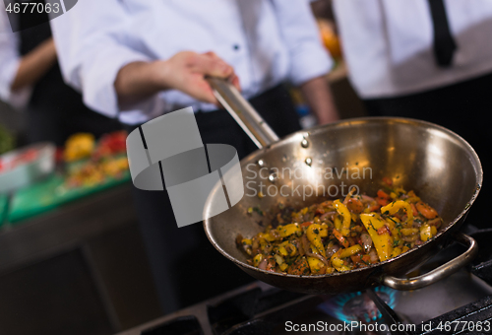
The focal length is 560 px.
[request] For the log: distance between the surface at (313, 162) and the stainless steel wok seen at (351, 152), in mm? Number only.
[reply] 48
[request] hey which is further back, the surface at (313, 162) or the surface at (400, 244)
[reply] surface at (313, 162)
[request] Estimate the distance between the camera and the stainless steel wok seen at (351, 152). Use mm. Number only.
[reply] 679
